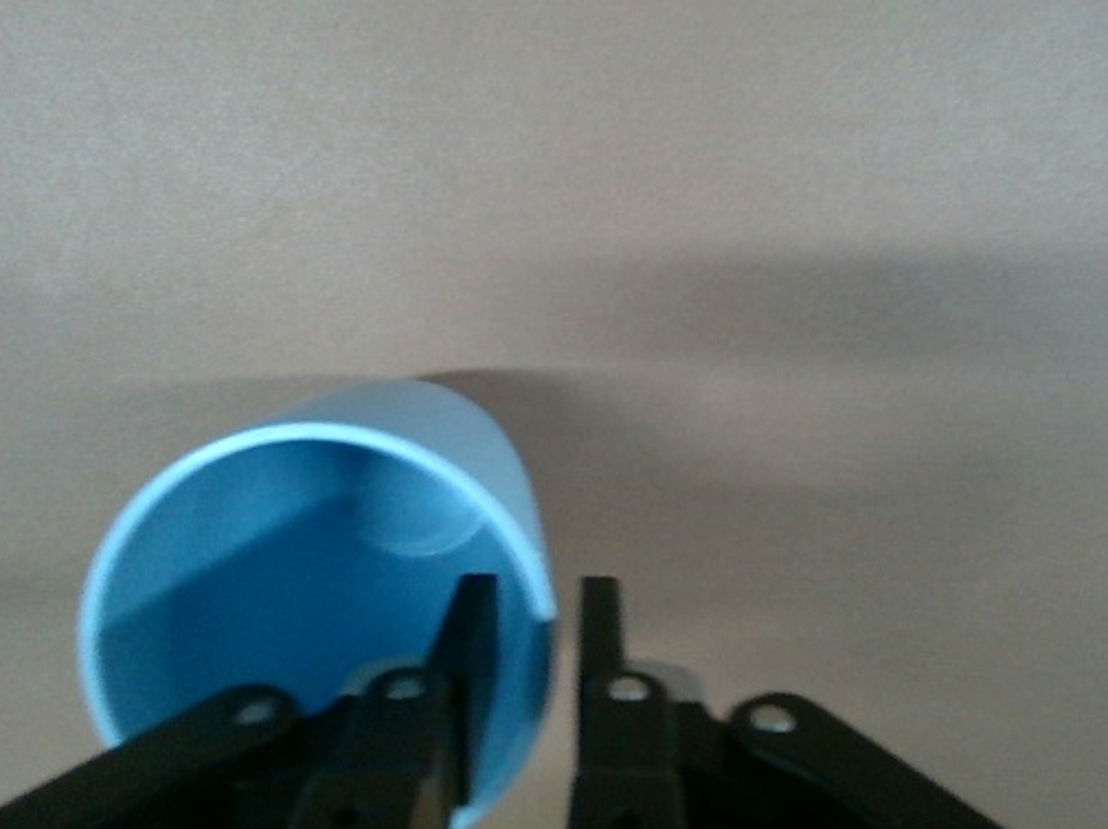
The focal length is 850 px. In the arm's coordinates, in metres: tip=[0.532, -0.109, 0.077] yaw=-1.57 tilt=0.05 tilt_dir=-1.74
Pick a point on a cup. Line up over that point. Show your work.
Cup: at (292, 555)
Going straight down, the gripper lands at: (537, 661)
Error right in the image ≈ -0.060 m
Error up in the image ≈ 0.007 m
Image right, in the arm's axes = (cos(yaw), sin(yaw)) = (cos(-1.57), sin(-1.57)) = (0.001, -1.000)
Image up, in the arm's axes = (-sin(yaw), cos(yaw)) = (1.000, 0.001)
Move = error right * image right + error up * image up = -0.060 * (0.001, -1.000) + 0.007 * (1.000, 0.001) = (0.007, 0.060) m
Goal = tip + move = (0.532, -0.109) + (0.007, 0.060) = (0.539, -0.049) m
Distance to move = sqrt(0.007^2 + 0.060^2) = 0.060 m
Already lined up (within 0.02 m)? 0.060 >= 0.02, so no
